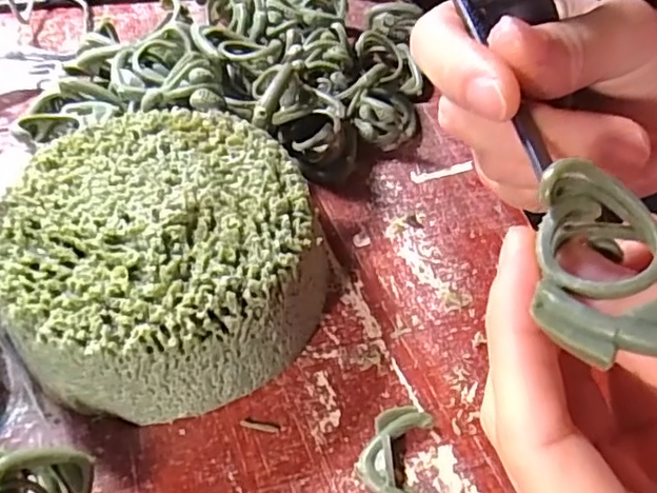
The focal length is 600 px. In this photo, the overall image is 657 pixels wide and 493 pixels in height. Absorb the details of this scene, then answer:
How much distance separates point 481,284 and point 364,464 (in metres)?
0.084

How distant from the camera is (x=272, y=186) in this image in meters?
0.206

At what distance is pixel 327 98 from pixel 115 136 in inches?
3.60

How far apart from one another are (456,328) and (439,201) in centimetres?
6.2

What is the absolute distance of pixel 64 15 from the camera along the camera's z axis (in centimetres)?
33.9

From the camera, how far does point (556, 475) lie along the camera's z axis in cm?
10.8

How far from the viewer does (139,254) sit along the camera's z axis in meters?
0.186

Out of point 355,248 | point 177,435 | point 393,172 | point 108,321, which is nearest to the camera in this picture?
point 108,321

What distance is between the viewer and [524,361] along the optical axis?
11.5 cm

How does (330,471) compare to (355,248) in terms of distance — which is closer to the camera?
(330,471)

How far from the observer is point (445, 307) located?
22.5 cm

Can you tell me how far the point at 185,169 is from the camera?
20.9 centimetres

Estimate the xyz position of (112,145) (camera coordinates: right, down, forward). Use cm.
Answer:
(-7.4, -3.5, 21.3)

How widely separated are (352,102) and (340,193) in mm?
42

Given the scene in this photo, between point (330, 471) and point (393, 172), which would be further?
point (393, 172)

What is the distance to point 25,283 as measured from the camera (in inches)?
7.17

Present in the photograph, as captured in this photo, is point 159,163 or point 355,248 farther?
point 355,248

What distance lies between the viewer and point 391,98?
28.5cm

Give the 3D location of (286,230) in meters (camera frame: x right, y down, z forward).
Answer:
(-0.013, -0.005, 0.197)

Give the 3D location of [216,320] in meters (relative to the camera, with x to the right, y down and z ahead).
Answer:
(-0.033, 0.022, 0.179)

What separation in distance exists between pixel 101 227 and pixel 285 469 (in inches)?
3.73

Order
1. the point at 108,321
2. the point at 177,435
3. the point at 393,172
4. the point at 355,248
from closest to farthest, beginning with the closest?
the point at 108,321, the point at 177,435, the point at 355,248, the point at 393,172
